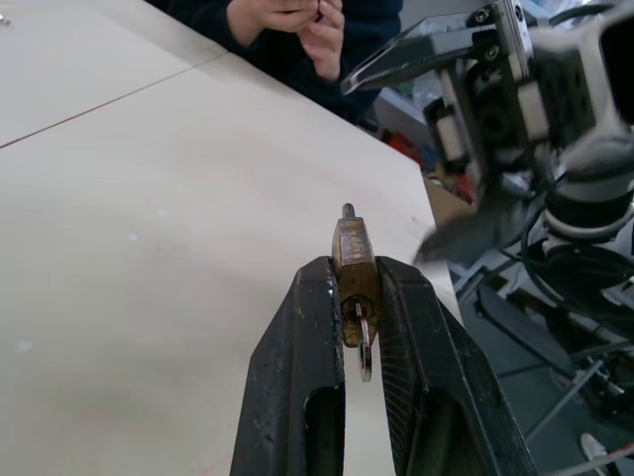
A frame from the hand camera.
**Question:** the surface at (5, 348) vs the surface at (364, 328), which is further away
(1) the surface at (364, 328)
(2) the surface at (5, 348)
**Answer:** 2

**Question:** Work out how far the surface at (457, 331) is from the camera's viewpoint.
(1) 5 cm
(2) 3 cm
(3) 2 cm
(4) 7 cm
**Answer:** 4

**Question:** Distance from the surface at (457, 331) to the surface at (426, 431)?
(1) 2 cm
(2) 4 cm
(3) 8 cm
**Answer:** 1

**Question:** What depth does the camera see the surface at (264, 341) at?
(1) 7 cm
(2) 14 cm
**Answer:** 1

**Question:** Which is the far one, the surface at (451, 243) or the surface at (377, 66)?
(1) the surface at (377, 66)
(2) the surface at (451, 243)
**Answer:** 2

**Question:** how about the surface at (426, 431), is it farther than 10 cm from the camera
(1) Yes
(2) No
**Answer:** 2

